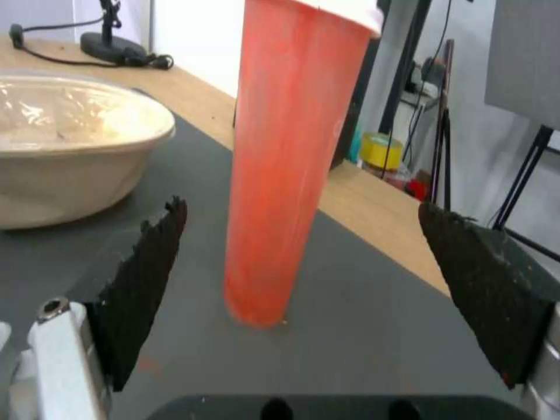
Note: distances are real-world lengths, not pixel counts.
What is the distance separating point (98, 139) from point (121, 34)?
30.52 inches

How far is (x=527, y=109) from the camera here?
123.3 centimetres

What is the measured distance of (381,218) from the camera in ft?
1.550

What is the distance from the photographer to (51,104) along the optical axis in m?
0.298

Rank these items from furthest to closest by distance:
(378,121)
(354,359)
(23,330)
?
(378,121) → (354,359) → (23,330)

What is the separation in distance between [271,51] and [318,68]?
0.084ft

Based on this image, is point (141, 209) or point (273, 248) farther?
point (141, 209)

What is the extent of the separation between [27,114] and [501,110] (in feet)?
8.671

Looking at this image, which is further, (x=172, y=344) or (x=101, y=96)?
(x=101, y=96)

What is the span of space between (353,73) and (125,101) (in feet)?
0.915

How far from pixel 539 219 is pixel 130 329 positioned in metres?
2.717

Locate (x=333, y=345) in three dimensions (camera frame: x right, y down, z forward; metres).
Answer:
(0.048, 0.093, 0.260)

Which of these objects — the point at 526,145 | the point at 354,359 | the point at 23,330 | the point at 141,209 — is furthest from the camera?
the point at 526,145

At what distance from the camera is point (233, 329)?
0.800 ft

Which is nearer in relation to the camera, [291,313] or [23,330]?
[23,330]

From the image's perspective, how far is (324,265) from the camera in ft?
1.115

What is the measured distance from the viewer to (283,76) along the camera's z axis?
15.1 centimetres

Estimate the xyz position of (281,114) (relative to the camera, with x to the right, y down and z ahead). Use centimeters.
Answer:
(0.0, -4.0, 15.9)

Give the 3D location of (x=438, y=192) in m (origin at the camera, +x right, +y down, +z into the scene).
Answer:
(1.311, -0.108, 2.352)

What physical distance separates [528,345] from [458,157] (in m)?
2.616

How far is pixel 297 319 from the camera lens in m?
0.270

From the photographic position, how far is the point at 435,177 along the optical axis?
7.337 ft

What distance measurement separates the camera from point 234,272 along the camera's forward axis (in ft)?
0.733
